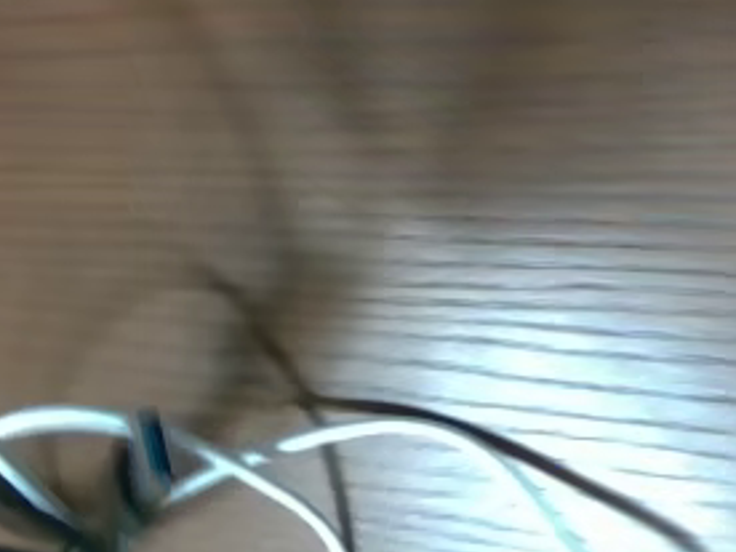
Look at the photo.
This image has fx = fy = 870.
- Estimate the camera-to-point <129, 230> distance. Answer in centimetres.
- 17.4cm.
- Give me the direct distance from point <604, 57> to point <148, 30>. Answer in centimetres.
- 8.0cm.
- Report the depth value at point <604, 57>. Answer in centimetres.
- 12.9cm.
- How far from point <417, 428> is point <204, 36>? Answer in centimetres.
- 7.8cm.
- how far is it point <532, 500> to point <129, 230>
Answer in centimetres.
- 9.3cm.
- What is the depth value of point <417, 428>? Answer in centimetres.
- 16.0cm.
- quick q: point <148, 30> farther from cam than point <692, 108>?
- Yep.
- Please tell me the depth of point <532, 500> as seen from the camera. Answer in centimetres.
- 15.5cm.
